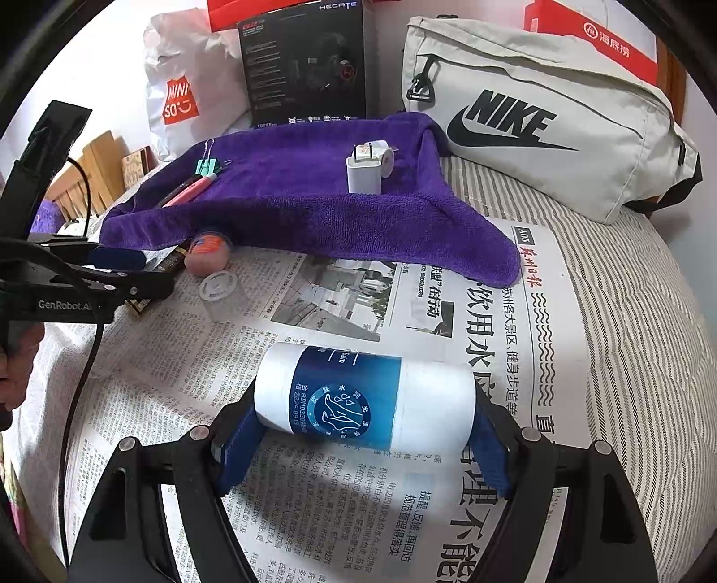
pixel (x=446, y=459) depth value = 9.3 cm
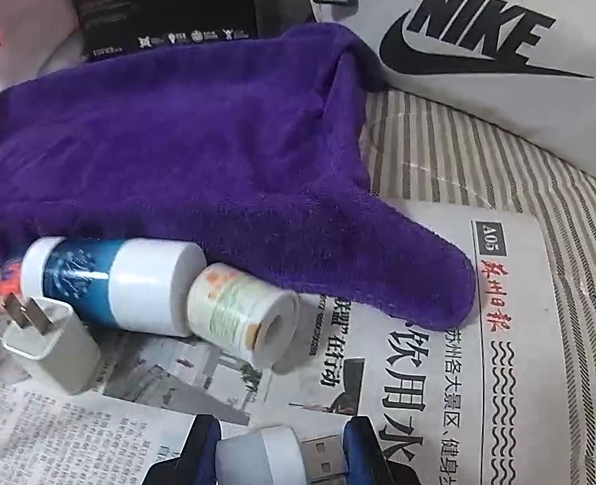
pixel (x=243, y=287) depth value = 14.0 cm
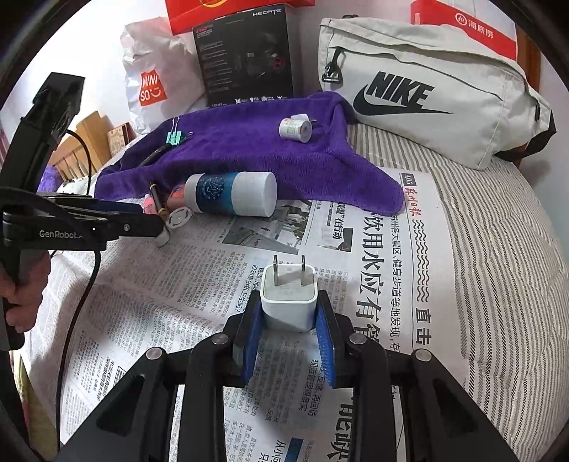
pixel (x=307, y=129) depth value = 24.0 cm
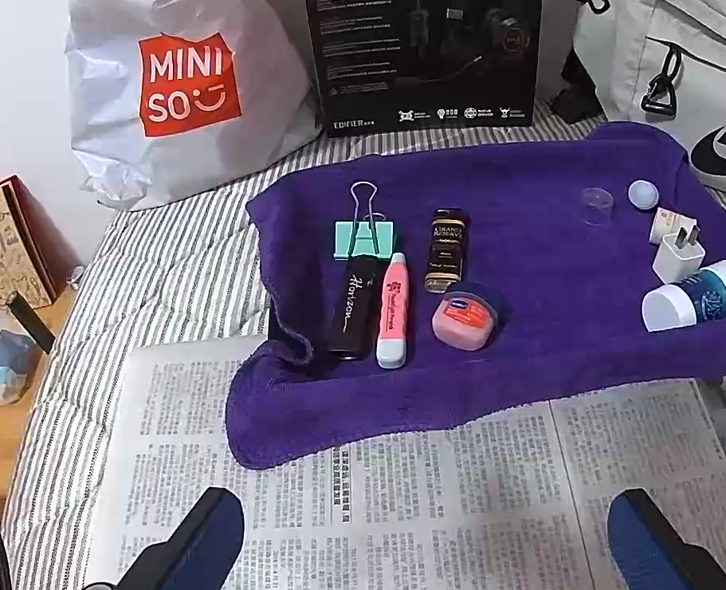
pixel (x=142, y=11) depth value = 28.1 cm
